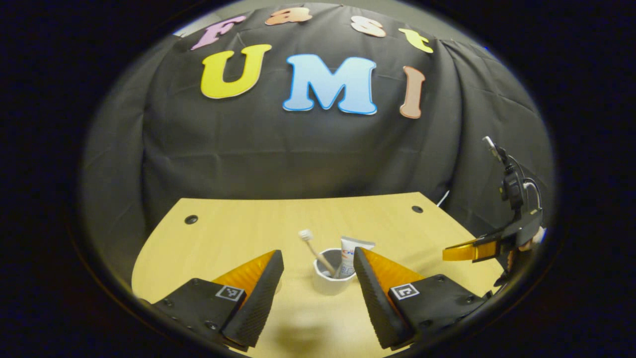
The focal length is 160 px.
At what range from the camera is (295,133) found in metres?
0.58

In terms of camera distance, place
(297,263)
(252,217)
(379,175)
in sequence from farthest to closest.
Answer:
1. (379,175)
2. (252,217)
3. (297,263)

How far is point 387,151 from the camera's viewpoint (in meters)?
0.69

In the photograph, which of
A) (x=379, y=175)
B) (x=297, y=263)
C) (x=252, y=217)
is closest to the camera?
(x=297, y=263)

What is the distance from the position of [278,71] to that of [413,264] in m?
0.85

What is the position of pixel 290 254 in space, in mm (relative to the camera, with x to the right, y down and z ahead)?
(-77, 222, 377)

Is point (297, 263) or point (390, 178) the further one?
point (390, 178)

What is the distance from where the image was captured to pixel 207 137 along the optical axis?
1.709 feet

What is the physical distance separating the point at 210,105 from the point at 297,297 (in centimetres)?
77.3

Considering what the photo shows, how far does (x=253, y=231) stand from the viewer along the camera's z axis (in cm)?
43.8

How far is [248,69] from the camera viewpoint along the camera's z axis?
16.79 inches

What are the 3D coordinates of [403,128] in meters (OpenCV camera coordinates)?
(0.396, -0.285, 0.638)

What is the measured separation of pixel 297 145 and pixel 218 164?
14.02 inches

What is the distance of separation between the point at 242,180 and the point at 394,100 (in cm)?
78.6

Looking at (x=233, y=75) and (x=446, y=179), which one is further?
(x=446, y=179)

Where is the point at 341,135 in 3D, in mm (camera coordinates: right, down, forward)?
(90, -208, 616)

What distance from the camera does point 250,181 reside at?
0.64 metres

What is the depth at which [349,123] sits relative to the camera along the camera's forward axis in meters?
0.59

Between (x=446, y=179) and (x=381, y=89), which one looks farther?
(x=446, y=179)

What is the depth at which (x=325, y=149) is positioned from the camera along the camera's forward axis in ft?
2.07

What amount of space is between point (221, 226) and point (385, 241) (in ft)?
1.72

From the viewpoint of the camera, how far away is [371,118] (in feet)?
1.97

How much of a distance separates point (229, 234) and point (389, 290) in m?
0.48
